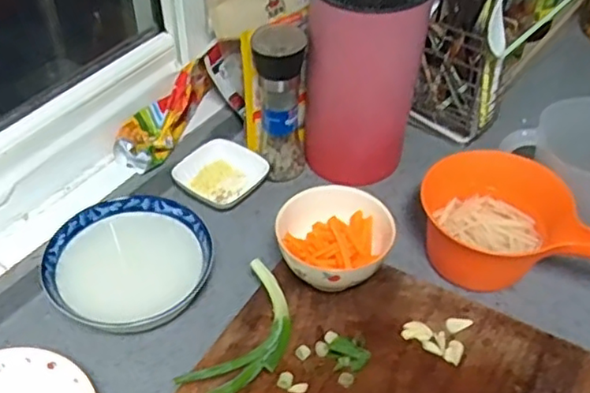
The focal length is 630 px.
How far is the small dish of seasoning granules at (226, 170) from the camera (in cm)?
78.9
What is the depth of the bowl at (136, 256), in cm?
69.2
